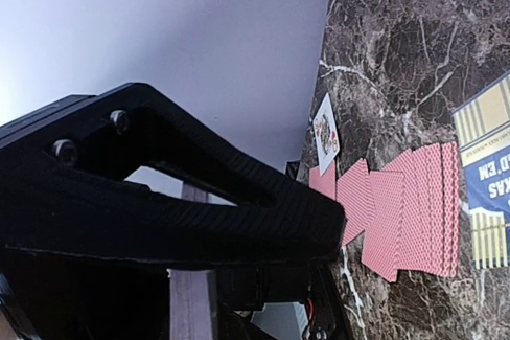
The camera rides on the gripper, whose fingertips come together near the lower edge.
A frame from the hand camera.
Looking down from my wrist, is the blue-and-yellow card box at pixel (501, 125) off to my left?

no

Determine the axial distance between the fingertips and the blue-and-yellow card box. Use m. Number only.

0.063

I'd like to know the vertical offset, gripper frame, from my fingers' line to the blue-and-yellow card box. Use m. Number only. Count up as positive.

+0.040

